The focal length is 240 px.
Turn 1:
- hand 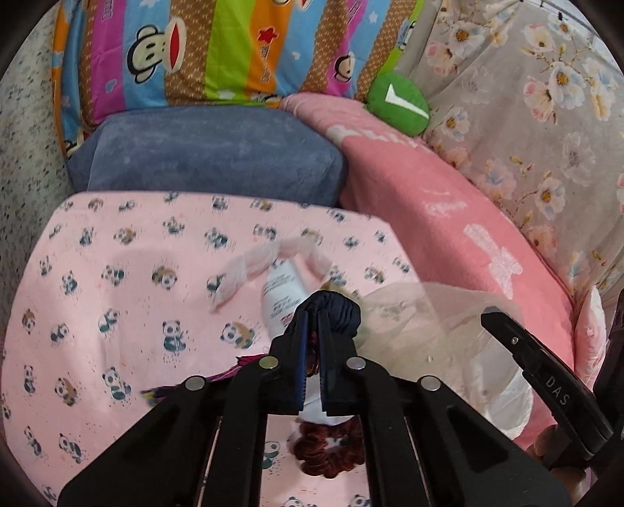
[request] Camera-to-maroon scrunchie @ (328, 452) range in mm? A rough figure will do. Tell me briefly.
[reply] Somewhere near 171 mm.
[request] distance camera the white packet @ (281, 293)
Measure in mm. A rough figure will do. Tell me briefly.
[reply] The camera is 260 mm from the white packet @ (281, 293).
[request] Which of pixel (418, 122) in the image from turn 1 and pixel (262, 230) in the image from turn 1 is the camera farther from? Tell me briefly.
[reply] Looks like pixel (418, 122) in the image from turn 1.
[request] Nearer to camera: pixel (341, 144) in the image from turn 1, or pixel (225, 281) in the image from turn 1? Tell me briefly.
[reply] Pixel (225, 281) in the image from turn 1 is closer.
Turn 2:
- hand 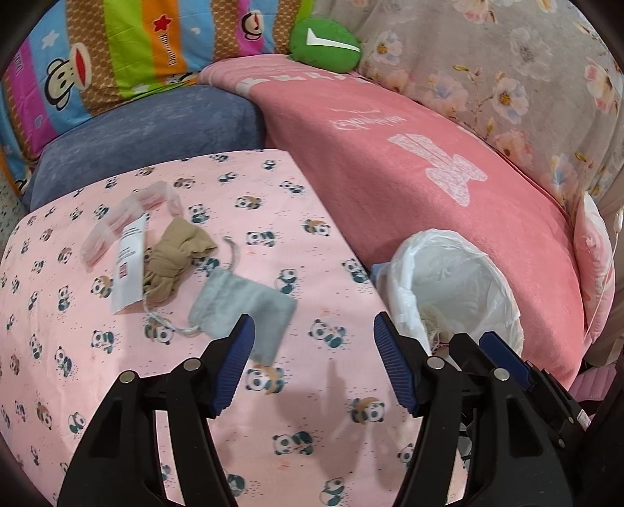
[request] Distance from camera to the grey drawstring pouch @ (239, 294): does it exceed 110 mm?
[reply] Yes
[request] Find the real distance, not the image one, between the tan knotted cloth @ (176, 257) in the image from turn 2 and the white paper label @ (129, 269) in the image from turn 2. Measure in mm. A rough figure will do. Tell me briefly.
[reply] approx 60 mm
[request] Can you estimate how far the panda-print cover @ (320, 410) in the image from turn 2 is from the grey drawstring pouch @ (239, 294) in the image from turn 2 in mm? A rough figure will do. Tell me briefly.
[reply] Estimated: 138 mm.
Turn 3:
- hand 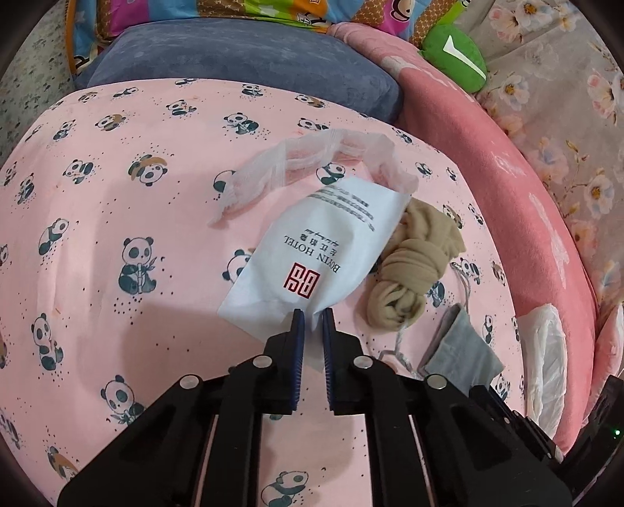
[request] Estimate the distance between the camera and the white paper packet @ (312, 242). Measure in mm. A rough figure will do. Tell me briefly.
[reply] 122 mm, roughly.
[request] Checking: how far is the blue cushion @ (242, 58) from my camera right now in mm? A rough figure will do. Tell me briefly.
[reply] Estimated at 298 mm.
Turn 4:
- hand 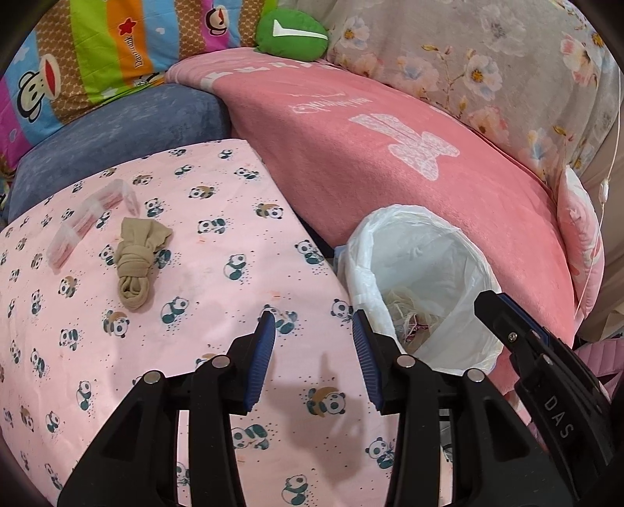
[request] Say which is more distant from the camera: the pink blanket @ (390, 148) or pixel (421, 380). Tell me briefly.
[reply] The pink blanket @ (390, 148) is further.
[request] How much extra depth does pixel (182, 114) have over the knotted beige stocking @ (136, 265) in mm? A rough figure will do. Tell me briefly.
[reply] Roughly 322 mm.
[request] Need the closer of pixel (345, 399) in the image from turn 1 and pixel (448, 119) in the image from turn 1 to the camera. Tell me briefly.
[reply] Pixel (345, 399) in the image from turn 1.
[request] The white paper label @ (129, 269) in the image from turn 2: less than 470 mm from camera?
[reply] Yes
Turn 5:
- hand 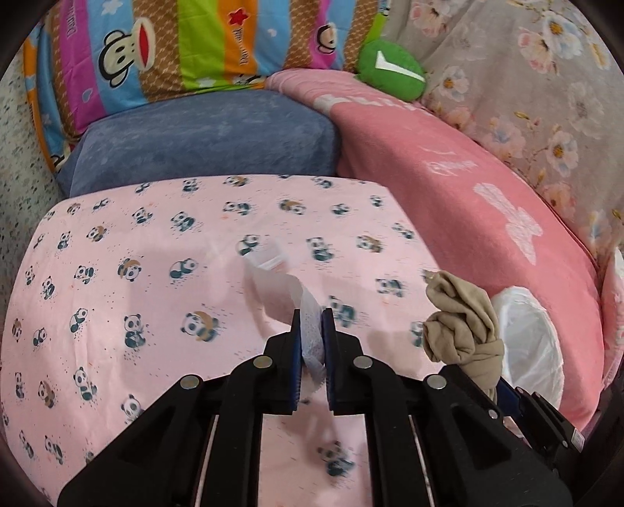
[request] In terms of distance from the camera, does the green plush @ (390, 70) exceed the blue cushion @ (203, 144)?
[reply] Yes
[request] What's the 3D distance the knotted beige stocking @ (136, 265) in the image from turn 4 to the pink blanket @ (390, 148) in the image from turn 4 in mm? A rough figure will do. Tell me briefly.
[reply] Approximately 420 mm.
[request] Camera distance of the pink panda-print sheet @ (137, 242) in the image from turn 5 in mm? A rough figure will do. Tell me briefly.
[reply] About 239 mm from the camera.
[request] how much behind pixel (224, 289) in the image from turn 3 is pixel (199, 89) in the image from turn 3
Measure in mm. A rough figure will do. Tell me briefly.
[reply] It's 74 mm deeper.
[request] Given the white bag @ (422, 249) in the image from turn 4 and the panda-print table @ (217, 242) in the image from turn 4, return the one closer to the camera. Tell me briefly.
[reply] The panda-print table is the nearer one.
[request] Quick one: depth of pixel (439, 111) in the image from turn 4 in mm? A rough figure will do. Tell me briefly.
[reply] Around 733 mm.
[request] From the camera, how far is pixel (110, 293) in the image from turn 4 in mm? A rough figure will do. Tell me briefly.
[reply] I'd estimate 189 mm.
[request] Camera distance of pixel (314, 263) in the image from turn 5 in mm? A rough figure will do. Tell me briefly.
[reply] 276 mm, roughly.
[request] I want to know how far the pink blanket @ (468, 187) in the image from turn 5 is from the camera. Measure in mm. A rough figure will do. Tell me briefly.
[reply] It's 427 mm away.
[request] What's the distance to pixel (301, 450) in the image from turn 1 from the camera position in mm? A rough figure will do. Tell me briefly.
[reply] Close to 167 mm.
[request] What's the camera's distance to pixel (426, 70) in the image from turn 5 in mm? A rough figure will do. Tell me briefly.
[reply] 836 mm, roughly.
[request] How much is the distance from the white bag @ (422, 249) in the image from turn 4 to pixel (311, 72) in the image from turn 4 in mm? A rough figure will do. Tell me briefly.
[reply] It's about 730 mm.
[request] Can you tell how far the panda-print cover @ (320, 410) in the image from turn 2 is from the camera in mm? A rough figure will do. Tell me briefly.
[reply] Roughly 185 mm from the viewpoint.
